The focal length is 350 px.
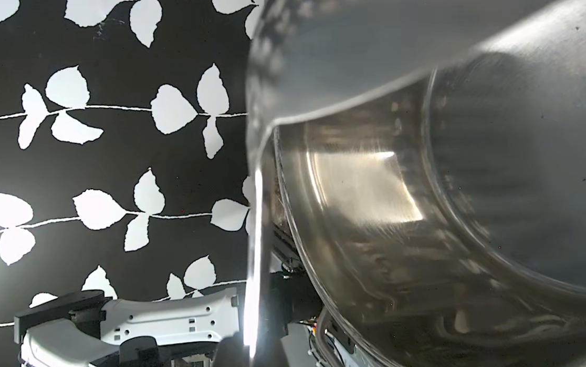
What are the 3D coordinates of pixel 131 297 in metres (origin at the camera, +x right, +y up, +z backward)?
(-0.354, -0.227, -0.746)

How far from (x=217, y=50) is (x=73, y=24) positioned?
0.29 meters

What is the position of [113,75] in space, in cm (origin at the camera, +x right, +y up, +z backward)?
(-36.0, 20.1, -64.7)

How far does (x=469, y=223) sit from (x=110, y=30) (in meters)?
0.67

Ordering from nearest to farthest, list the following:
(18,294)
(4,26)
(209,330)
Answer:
(209,330), (4,26), (18,294)

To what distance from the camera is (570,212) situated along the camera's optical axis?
0.28 m

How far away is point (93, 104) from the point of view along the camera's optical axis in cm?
64.1

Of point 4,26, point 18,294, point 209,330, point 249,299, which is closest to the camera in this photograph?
point 249,299

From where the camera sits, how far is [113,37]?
634mm

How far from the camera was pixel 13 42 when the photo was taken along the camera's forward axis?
0.56 m

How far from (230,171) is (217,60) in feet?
0.76

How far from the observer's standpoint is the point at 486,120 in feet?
1.04

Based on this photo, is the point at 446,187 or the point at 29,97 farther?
the point at 29,97

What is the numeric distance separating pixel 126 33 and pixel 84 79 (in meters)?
0.12

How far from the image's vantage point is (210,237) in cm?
80.2

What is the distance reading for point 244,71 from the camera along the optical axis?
2.509 feet

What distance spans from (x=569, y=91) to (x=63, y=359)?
1.614 ft

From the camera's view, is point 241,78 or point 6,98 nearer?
point 6,98

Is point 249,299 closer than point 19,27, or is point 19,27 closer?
point 249,299

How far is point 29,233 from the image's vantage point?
2.079ft

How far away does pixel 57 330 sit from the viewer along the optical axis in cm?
40.6

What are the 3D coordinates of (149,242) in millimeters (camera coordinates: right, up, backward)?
(-314, -118, -741)

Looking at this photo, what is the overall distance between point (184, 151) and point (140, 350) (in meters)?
0.49
